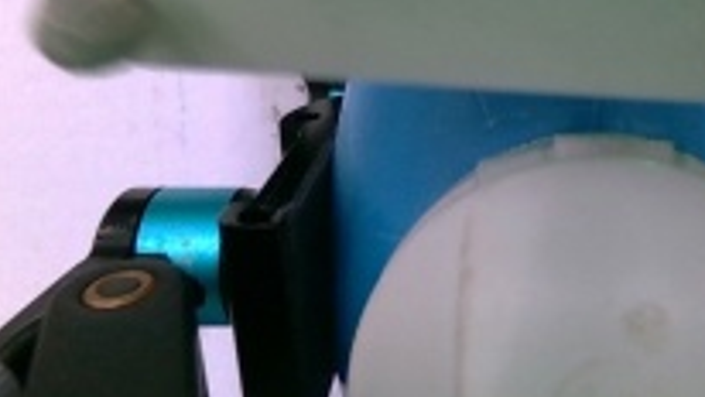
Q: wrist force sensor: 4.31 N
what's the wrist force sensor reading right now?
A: 4.31 N
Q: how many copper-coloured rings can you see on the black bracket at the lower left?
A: one
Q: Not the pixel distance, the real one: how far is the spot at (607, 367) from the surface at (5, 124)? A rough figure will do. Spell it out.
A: thirty-three centimetres
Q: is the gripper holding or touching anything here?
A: can't tell from this view
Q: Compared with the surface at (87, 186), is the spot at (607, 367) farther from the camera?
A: no
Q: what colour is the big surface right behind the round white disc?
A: blue
